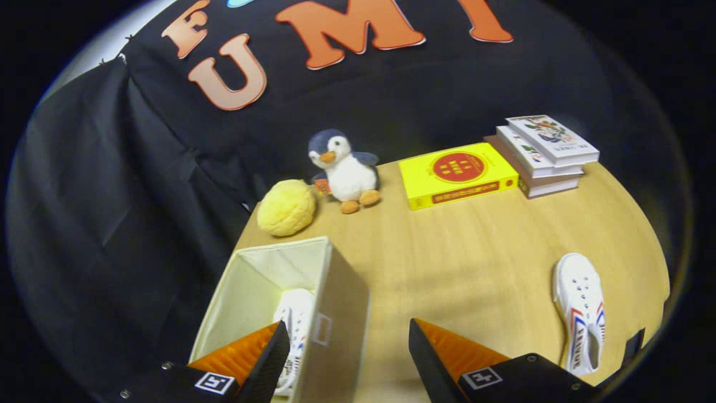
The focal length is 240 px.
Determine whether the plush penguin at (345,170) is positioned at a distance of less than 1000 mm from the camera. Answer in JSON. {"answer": true}
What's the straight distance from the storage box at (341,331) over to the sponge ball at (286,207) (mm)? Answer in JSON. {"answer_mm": 376}
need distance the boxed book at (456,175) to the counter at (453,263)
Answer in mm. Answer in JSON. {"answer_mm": 250}
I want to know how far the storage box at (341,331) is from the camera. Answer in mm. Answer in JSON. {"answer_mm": 256}
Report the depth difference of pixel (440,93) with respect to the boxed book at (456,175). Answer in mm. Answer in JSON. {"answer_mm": 109}
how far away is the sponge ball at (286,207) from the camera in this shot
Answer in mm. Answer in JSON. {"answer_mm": 553}
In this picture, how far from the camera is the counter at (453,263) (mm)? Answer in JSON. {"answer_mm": 383}
